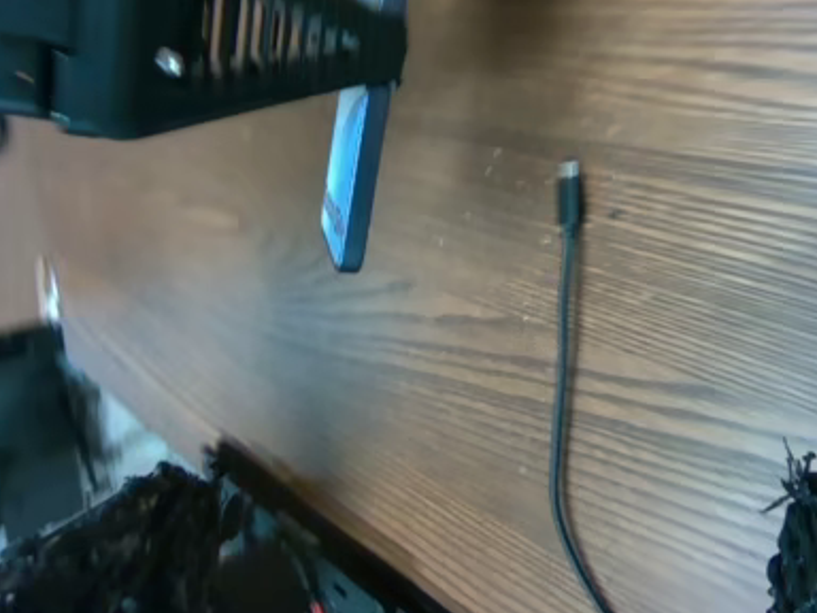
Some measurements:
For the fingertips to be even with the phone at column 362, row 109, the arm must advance 14 centimeters.
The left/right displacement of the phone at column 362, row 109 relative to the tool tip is 5 centimeters left.
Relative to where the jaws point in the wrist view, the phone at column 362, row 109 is 2 centimeters up.
